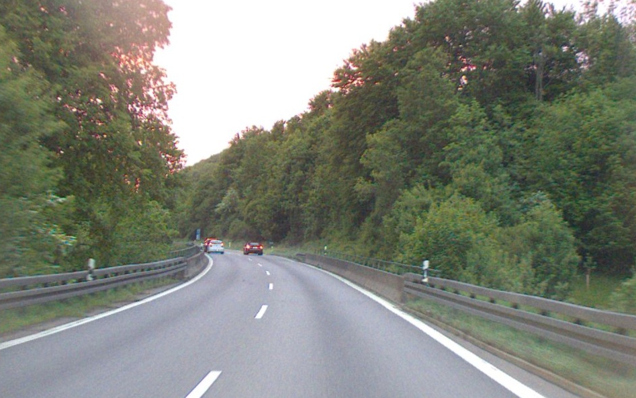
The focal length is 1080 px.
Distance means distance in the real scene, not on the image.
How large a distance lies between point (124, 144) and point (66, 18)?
20.9 ft

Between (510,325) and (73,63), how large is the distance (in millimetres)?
36103

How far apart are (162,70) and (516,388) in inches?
2004

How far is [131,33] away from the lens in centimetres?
5752

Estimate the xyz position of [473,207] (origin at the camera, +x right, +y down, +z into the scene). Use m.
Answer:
(10.95, 0.56, 76.23)

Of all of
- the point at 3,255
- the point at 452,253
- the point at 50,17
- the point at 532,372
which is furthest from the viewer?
the point at 452,253

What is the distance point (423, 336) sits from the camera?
21401 mm

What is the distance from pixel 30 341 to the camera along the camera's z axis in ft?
63.3

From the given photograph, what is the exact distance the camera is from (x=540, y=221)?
72.2 meters

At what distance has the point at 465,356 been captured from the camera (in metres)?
17.3

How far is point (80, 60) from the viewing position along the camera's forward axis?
50865 millimetres

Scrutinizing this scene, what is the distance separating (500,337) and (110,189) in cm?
4200

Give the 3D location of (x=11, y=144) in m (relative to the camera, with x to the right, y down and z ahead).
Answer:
(-7.76, -1.30, 27.98)

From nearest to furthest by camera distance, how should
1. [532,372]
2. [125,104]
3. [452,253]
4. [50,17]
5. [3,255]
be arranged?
[532,372] → [3,255] → [50,17] → [125,104] → [452,253]

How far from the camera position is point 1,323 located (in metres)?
21.1

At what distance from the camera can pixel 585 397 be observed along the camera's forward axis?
1232 centimetres

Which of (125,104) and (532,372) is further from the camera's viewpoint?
(125,104)

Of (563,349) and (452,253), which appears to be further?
(452,253)

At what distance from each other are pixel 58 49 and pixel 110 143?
30.8 ft

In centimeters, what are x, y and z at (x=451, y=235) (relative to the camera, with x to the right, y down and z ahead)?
(815, 213, 6574)

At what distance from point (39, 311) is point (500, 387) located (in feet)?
47.7

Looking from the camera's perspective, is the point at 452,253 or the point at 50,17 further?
the point at 452,253

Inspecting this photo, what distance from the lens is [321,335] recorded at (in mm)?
21376
